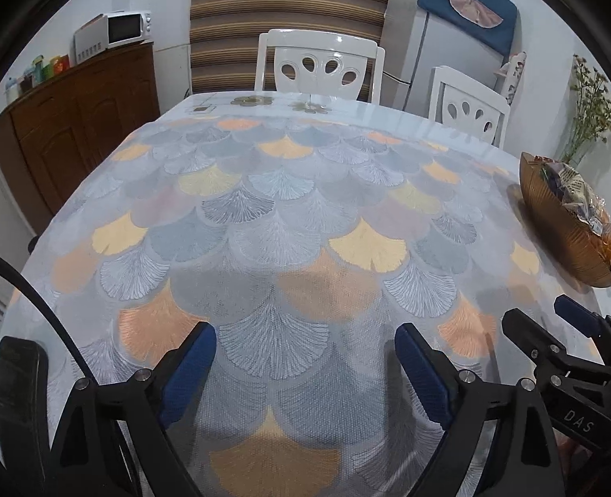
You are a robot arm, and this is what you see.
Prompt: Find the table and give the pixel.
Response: (289, 214)

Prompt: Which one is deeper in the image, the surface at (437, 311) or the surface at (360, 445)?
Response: the surface at (437, 311)

